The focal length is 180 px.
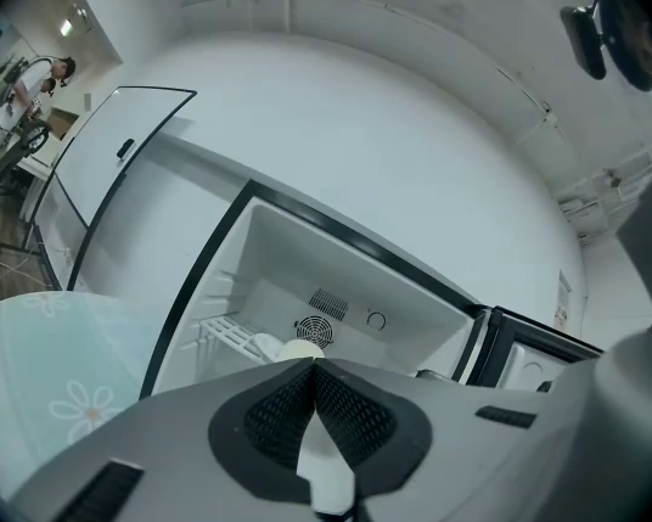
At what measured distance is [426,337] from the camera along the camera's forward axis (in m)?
0.305

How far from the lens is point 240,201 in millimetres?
235

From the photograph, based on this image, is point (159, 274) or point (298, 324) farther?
point (159, 274)

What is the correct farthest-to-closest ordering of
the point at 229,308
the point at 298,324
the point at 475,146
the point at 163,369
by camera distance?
the point at 475,146 > the point at 298,324 > the point at 229,308 > the point at 163,369

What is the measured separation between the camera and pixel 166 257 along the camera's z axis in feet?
2.576

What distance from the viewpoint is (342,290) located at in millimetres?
435

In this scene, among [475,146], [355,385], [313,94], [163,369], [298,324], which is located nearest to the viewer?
[355,385]

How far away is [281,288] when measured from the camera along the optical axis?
42.3cm

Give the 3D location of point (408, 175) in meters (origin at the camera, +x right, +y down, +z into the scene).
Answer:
(0.422, -0.437, 0.855)

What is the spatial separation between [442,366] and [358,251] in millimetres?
225

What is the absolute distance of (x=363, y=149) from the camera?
85.0 centimetres

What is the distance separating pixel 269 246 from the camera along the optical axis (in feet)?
1.208

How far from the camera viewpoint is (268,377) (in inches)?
3.07

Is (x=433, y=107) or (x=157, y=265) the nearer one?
(x=157, y=265)

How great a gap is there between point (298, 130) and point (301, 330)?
0.936m

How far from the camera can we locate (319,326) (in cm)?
40.5

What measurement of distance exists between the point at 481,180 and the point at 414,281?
126.0 centimetres

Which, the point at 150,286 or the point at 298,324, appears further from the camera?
the point at 150,286

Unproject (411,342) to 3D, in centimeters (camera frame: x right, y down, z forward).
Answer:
(17.6, 16.6, 33.9)

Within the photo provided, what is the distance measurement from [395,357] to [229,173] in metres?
1.120

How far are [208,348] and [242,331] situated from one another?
3.57 inches

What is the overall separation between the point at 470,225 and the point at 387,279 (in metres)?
0.951

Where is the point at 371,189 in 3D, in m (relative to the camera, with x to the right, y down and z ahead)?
(0.212, -0.334, 0.812)
